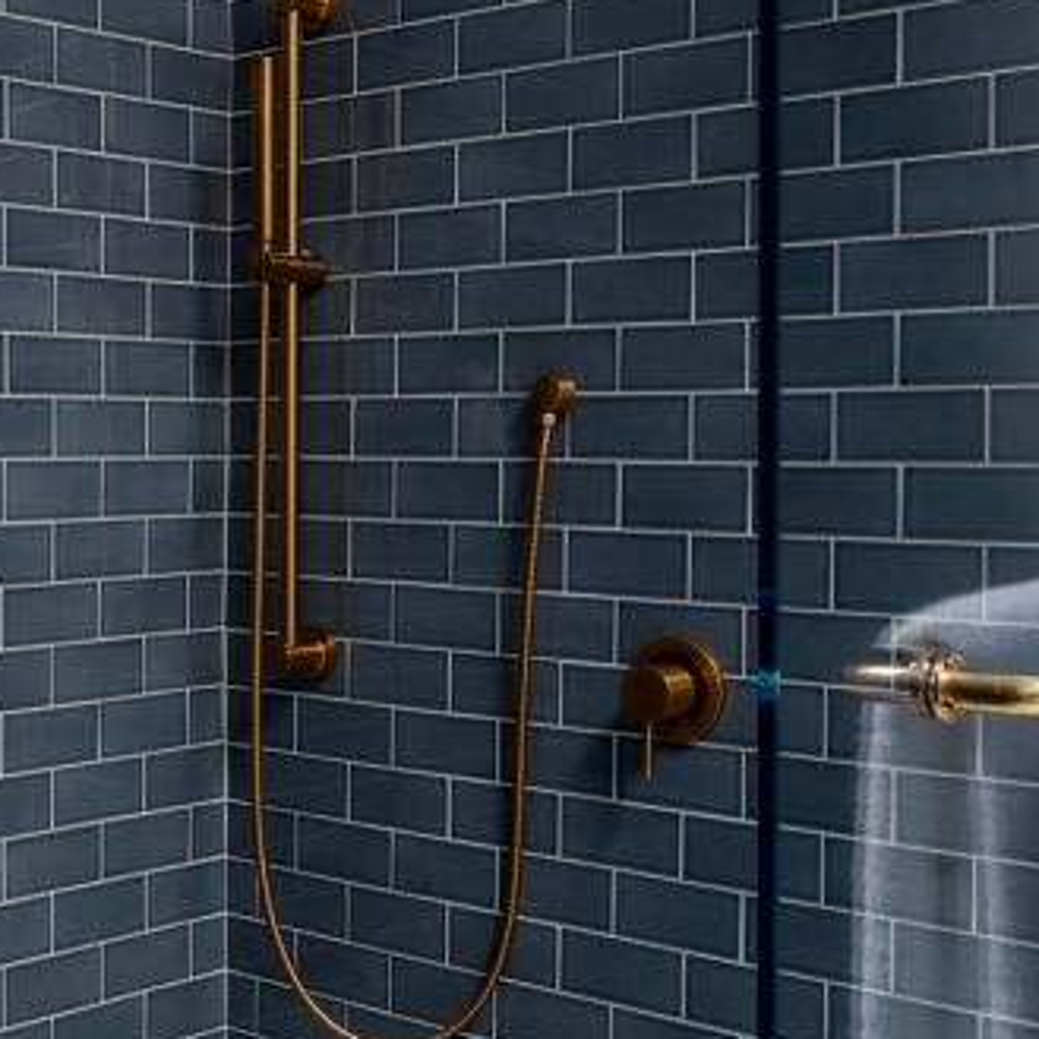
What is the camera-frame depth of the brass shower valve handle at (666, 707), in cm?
211.7
